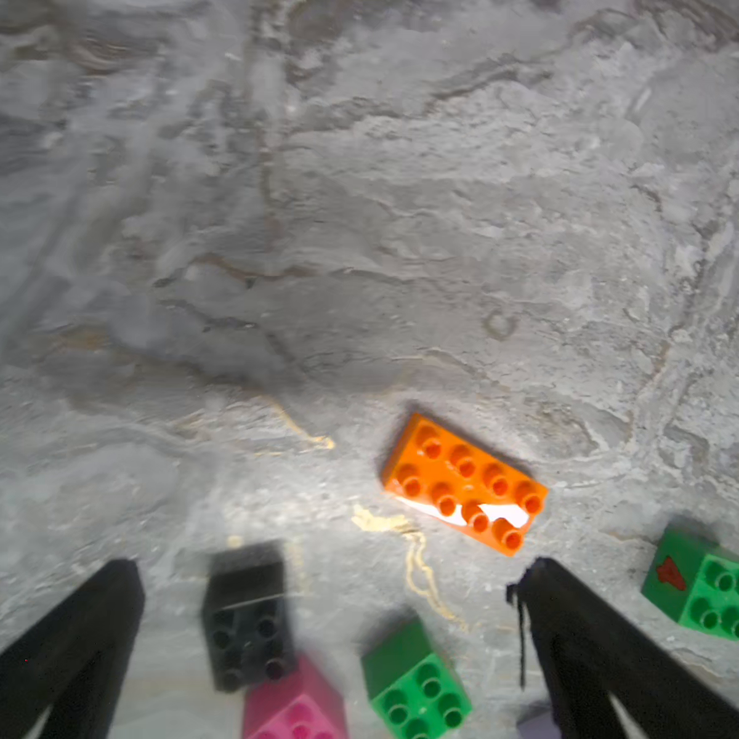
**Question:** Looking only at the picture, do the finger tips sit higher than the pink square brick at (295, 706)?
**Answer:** Yes

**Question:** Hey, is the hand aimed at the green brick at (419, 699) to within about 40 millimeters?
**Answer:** No

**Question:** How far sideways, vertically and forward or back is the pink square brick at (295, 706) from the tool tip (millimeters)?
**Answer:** 15 millimeters to the left, 107 millimeters down and 25 millimeters forward

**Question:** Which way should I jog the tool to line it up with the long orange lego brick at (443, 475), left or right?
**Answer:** Right

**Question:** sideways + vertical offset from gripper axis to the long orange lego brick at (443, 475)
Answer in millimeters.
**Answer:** 44 millimeters to the right and 29 millimeters down

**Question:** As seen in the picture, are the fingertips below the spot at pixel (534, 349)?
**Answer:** Yes

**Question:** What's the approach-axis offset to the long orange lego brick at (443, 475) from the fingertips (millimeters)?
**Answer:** 65 millimeters

